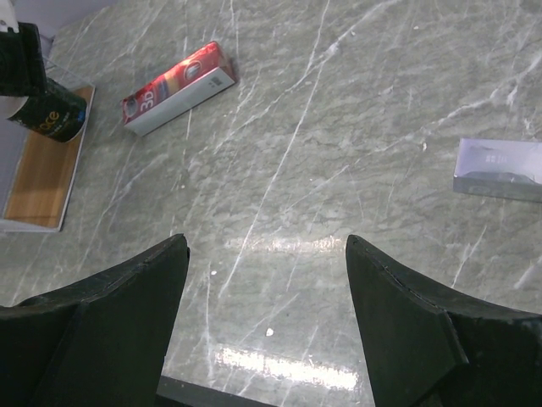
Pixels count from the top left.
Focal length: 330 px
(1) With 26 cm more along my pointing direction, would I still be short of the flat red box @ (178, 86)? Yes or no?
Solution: yes
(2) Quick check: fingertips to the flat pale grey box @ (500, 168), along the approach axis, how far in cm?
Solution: About 12 cm.
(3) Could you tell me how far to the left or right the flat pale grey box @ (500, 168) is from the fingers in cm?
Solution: I'd say 19 cm to the right.
